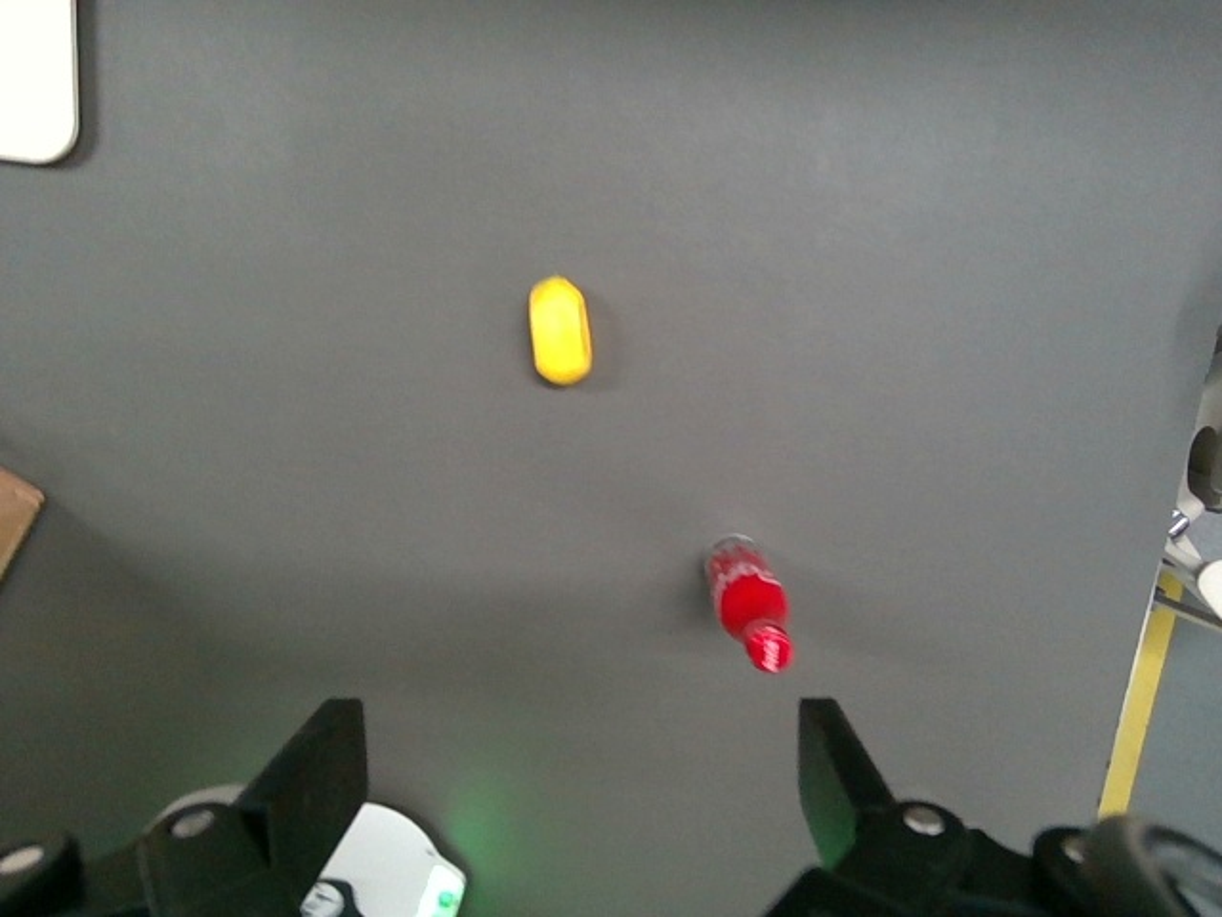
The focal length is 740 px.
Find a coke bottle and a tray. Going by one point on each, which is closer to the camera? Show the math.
Coke bottle: pixel (745, 604), depth ≈ 50.7 cm
Tray: pixel (35, 75), depth ≈ 57.7 cm
Depths: 50.7 < 57.7
Answer: coke bottle
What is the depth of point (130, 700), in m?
0.667
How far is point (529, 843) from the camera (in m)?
0.689
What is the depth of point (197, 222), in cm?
59.7
